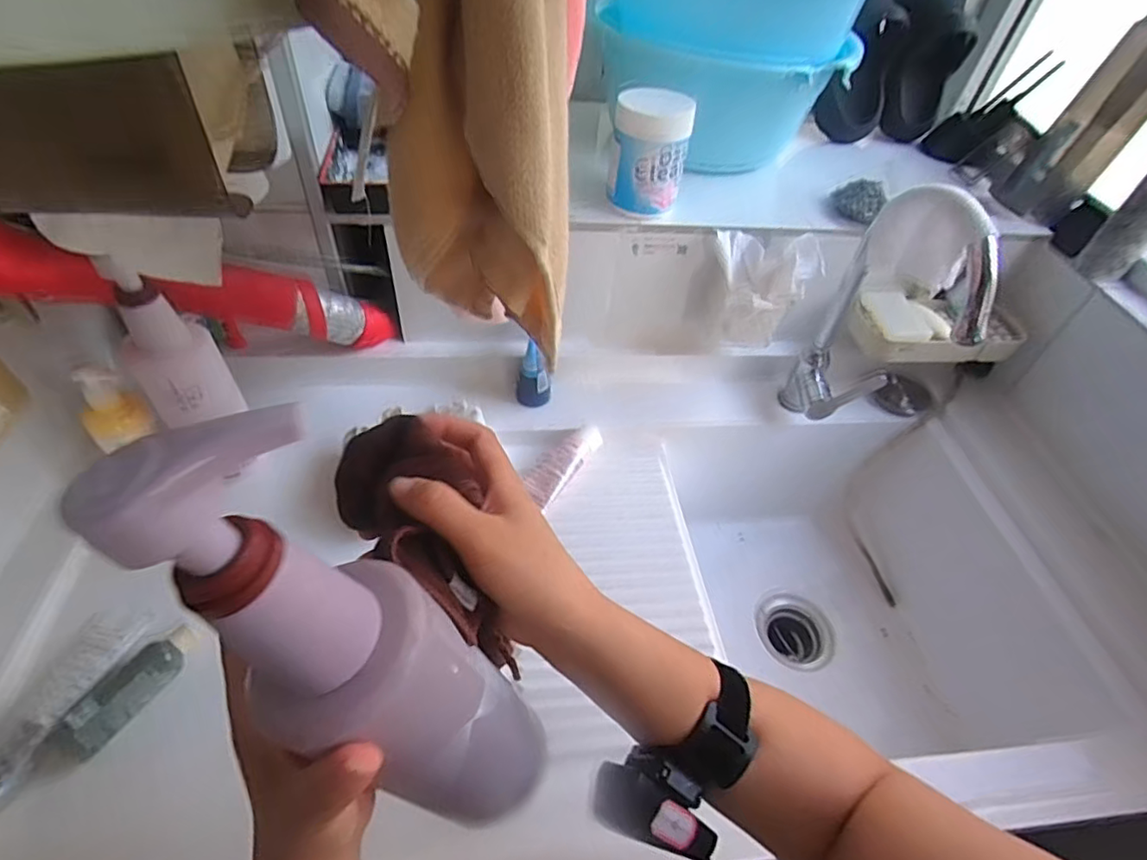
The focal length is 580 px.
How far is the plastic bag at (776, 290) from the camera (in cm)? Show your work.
Opposite edges: (751, 234), (751, 348)
Physical size ≈ 14.8 cm
Size in the image = 348 − 234 = 114 px
Depth = focal length × physical size / size in the image = 580 × 14.8 / 114 = 75.3 cm
